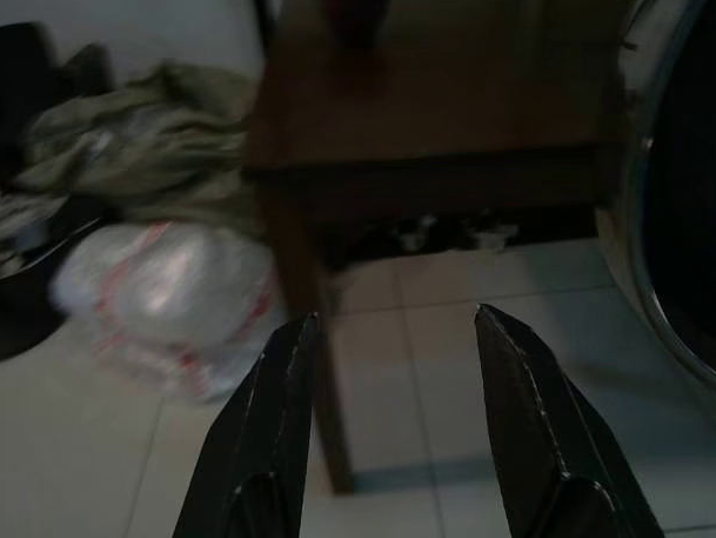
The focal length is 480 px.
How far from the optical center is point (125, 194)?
1024mm

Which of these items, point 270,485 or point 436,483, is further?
point 436,483

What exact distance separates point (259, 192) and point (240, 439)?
1.169 ft

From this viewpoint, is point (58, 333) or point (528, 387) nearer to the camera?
point (528, 387)

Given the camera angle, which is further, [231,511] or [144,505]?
[144,505]

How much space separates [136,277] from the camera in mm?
920

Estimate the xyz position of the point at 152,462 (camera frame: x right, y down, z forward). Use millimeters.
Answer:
(-400, 375, 932)

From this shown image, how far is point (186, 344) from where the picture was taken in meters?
0.938

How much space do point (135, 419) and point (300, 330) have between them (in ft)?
3.474

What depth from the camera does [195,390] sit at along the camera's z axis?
1007mm

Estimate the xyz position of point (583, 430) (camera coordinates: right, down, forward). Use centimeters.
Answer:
(3.5, 2.5, 7.4)

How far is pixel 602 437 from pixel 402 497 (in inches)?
34.57

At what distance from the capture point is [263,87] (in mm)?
507

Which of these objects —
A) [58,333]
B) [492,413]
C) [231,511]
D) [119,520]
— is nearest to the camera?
[231,511]

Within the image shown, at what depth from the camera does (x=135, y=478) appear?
0.910 m

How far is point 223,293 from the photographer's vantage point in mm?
935

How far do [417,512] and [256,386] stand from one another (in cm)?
86.9

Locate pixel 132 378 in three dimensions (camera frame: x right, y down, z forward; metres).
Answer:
(-0.511, 0.248, 1.085)

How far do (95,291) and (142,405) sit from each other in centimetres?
26.6

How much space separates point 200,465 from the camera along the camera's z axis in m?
0.072

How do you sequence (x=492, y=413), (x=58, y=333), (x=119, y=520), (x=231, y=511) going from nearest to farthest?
(x=231, y=511) → (x=492, y=413) → (x=119, y=520) → (x=58, y=333)

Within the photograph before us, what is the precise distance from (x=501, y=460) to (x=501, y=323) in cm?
2.6

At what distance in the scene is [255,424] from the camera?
7.5cm
